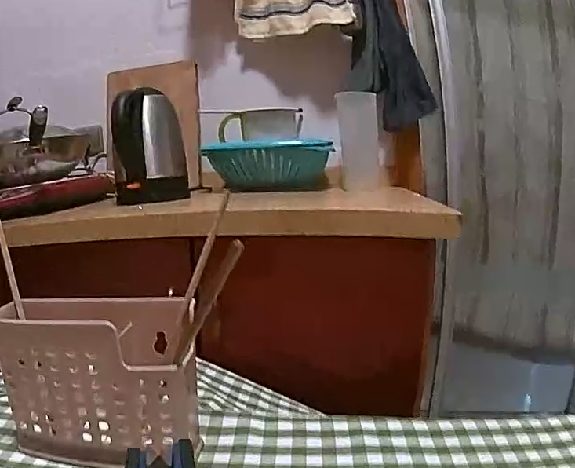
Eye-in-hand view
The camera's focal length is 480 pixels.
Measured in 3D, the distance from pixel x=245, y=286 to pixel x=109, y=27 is 94 centimeters.
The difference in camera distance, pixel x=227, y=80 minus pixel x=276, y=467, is 85 centimeters.
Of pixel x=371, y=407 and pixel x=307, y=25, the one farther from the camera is pixel x=307, y=25.
